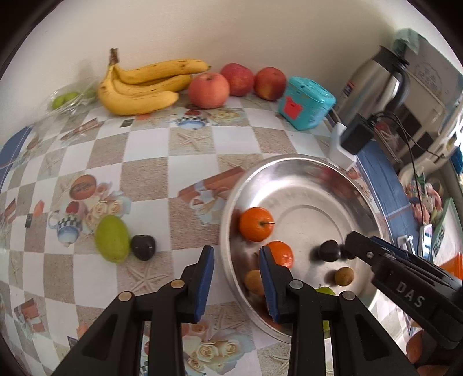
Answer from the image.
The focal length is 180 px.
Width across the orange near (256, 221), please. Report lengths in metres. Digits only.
0.037
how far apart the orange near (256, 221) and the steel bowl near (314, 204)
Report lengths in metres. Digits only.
0.111
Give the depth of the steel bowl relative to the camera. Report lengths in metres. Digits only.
0.235
